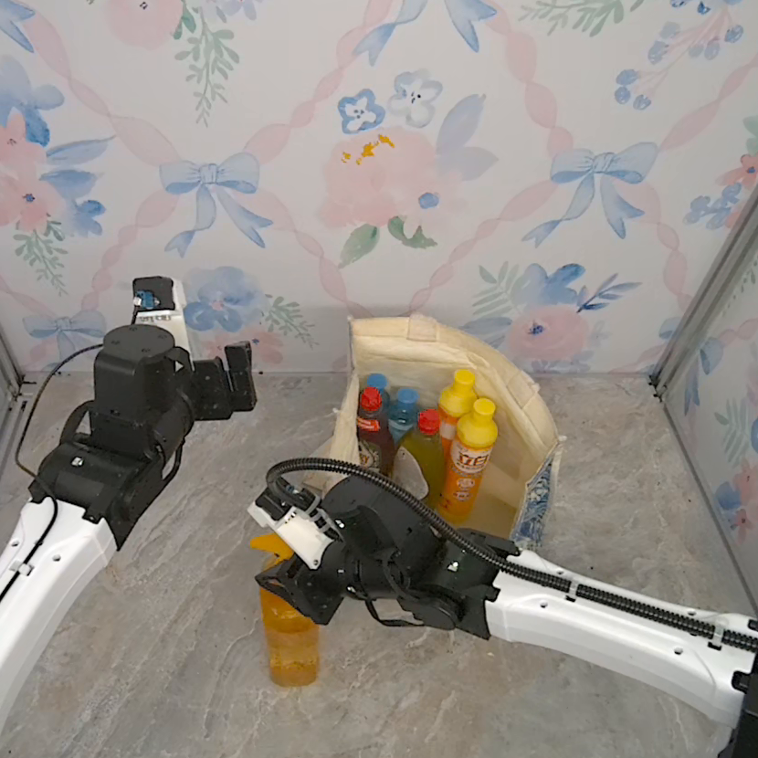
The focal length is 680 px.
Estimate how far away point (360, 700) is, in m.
0.878
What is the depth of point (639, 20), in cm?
82.7
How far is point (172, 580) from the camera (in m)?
0.981
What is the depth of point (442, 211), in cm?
102.7
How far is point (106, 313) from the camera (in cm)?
117.1
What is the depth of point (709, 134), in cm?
93.1
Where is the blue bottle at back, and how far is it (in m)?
(401, 413), 1.007 m
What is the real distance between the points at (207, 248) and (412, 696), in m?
0.724
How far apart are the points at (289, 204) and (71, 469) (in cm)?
64.6
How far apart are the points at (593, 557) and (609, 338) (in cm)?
43.1
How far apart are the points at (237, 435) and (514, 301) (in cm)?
52.1
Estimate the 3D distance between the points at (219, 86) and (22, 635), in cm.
74.9
